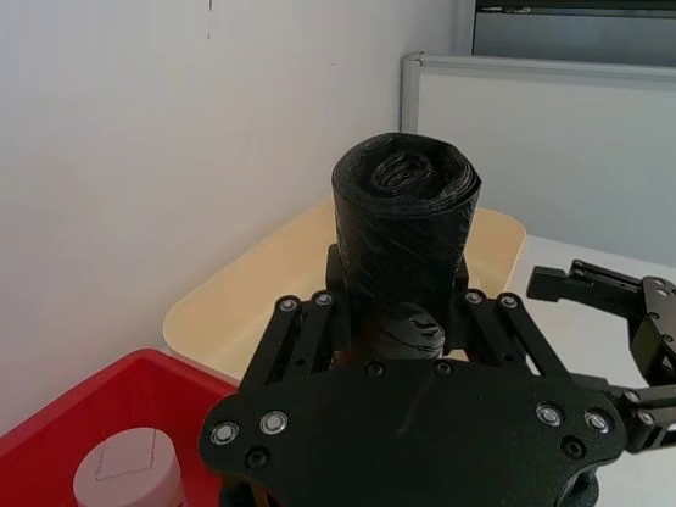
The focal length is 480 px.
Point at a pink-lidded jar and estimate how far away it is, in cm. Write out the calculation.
Location: (130, 469)
Endpoints: (78, 467), (179, 467)
Span in the image = 179 - 78 = 101 px
True span: about 5.2 cm
Depth = focal length * true span / span in the image = 480 * 5.2 / 101 = 24.7 cm
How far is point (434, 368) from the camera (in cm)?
11.4
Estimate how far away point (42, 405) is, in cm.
38.6
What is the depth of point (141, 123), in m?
0.41
